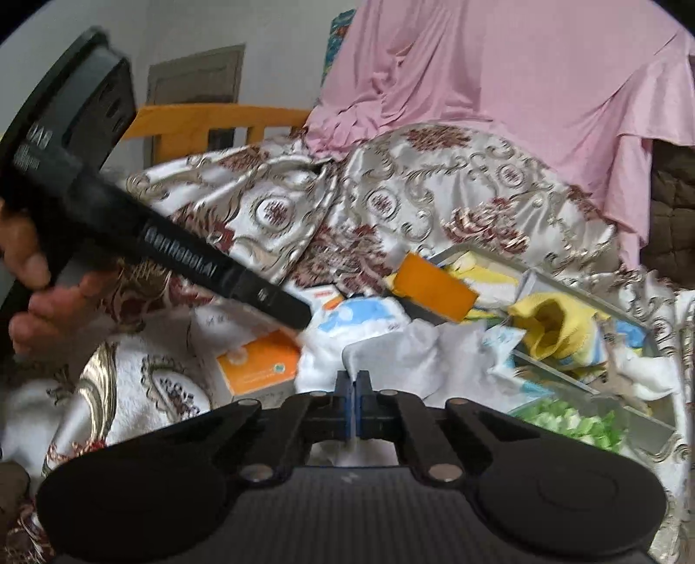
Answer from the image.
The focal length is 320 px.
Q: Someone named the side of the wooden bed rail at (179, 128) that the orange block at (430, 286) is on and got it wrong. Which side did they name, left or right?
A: left
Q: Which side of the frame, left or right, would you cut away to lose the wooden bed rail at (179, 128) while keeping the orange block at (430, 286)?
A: left
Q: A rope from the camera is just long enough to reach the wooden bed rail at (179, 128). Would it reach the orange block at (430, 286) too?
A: yes
